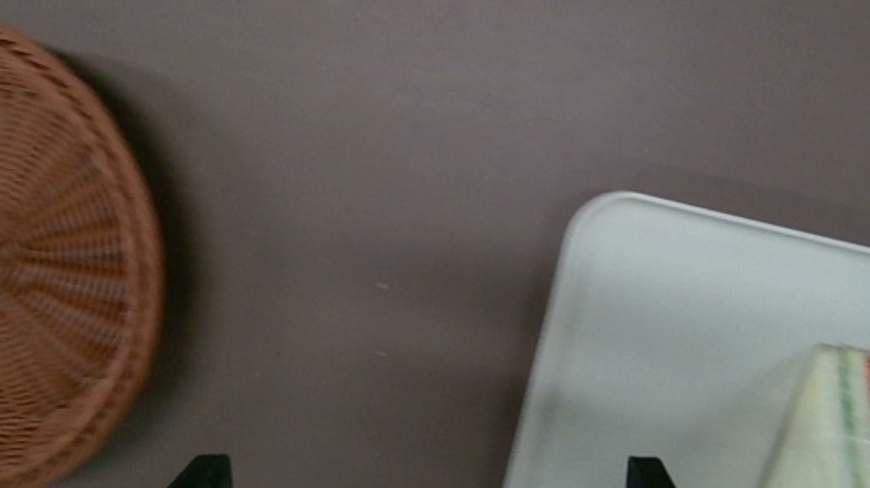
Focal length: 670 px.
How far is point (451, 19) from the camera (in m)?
0.39
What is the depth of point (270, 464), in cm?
43.5
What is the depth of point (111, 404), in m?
0.38
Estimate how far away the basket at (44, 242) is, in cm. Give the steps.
Real size ≈ 24.6 cm
Opposite edges: (45, 52), (45, 483)
Size in the image = 483 − 52 = 431 px
Depth = focal length × real size / size in the image = 670 × 24.6 / 431 = 38.2 cm
